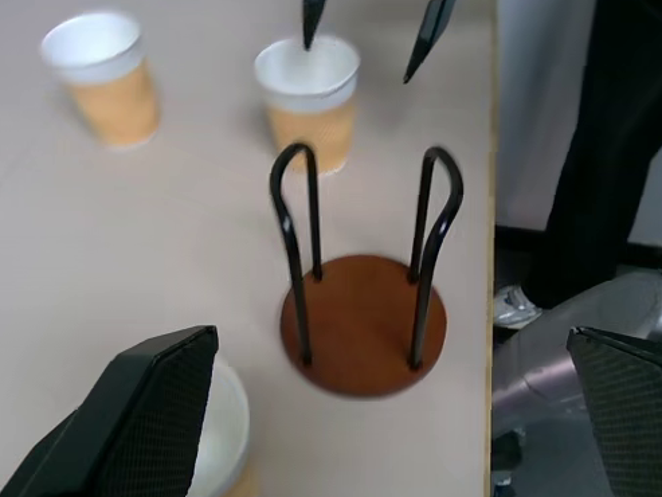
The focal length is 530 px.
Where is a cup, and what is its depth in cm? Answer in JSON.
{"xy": [96, 53], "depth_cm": 41.4}
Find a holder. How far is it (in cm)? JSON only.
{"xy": [355, 305], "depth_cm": 33.7}
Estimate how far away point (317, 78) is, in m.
0.365
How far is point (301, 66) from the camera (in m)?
0.370
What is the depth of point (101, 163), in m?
0.430
